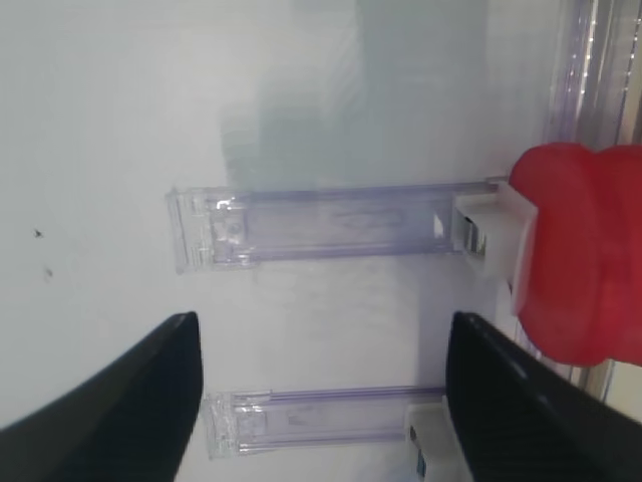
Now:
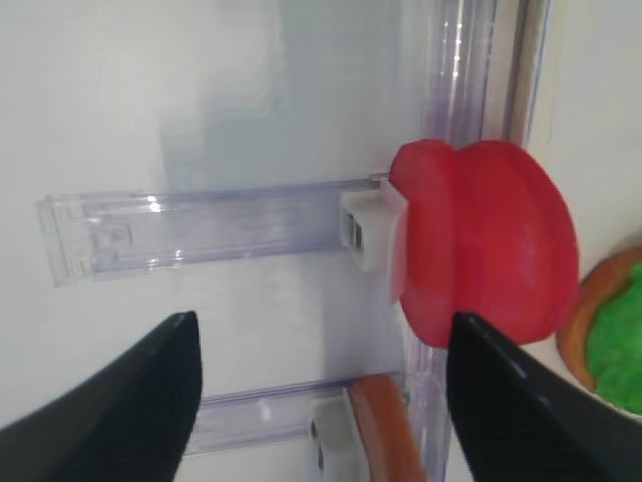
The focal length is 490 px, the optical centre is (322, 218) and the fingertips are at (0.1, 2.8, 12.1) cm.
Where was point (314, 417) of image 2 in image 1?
[412, 422]
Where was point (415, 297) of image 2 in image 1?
[539, 309]
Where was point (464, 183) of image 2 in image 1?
[610, 189]
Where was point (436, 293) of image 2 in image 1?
[572, 308]
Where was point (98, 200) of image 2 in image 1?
[219, 194]
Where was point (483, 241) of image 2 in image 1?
[630, 253]
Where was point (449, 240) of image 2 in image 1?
[592, 250]
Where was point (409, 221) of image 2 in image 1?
[538, 228]
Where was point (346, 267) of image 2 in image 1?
[452, 271]
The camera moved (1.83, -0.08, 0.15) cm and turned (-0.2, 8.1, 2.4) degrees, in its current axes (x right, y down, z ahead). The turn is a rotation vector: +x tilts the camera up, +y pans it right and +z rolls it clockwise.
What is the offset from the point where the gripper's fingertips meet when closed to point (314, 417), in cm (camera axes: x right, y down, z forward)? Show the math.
In image 1: (412, 422)
Lens distortion: small
Without the rotation = (412, 422) rotated by (0.2, -8.1, -2.4) degrees = (350, 414)
Disparity in x = 350 - 314 = 36 px
Pixels from centre = 350 - 322 = 28 px
Depth = (focal length × move right - pixels from centre × move ahead) / disparity = (490 × 1.83 - 28 × 0.15) / 36 = (896.7 - 4.2) / 36 = 892.5 / 36 = 24.8 cm
Right of the camera = (x - centre x) × depth / focal length = (314 - 322) × 24.8 / 490 = -0.4 cm
Down from the camera = (y - centre y) × depth / focal length = (417 - 218) × 24.8 / 490 = 10.1 cm
Offset = (right, down, depth) - fingertips = (-0.4, 10.1, 24.8) - (0.1, 2.8, 12.1) = (-0.5, 7.3, 12.7) cm
Between the fingers? no
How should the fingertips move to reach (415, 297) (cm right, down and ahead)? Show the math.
In image 1: (539, 309)
Lens distortion: small
Without the rotation = (539, 309) rotated by (0.2, -8.1, -2.4) degrees = (464, 295)
Disparity in x = 464 - 415 = 49 px
Pixels from centre = 464 - 322 = 142 px
Depth = (focal length × move right - pixels from centre × move ahead) / disparity = (490 × 1.83 - 142 × 0.15) / 49 = (896.7 - 21.3) / 49 = 875.4 / 49 = 17.9 cm
Right of the camera = (x - centre x) × depth / focal length = (415 - 322) × 17.9 / 490 = 3.4 cm
Down from the camera = (y - centre y) × depth / focal length = (297 - 218) × 17.9 / 490 = 2.9 cm
Offset = (right, down, depth) - fingertips = (3.4, 2.9, 17.9) - (0.1, 2.8, 12.1) = (3.3, 0.1, 5.8) cm
Between the fingers? no
